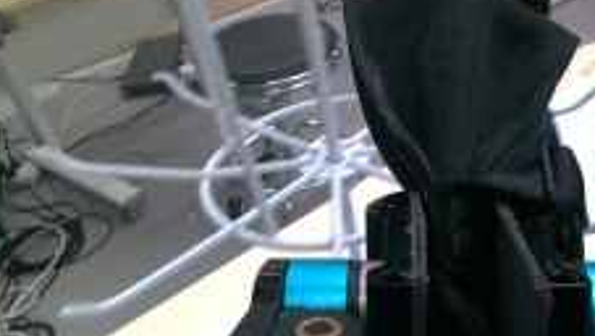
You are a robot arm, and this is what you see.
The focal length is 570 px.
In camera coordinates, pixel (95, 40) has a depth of 183.6 cm.
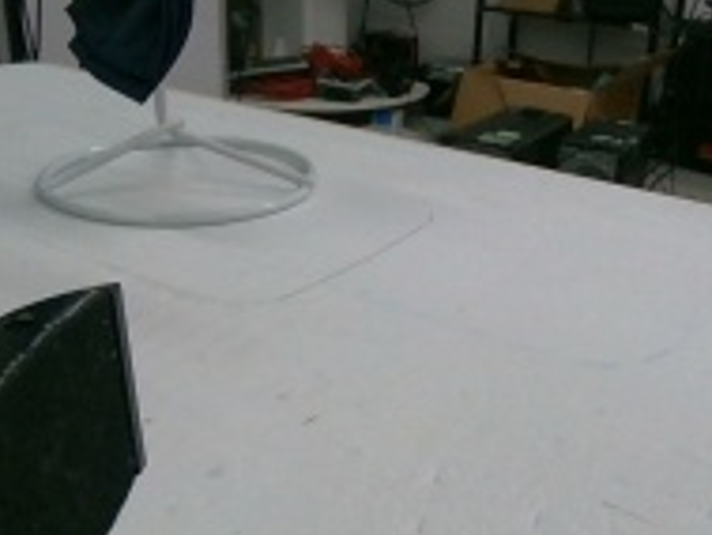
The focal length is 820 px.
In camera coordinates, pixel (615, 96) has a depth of 258.7 cm.
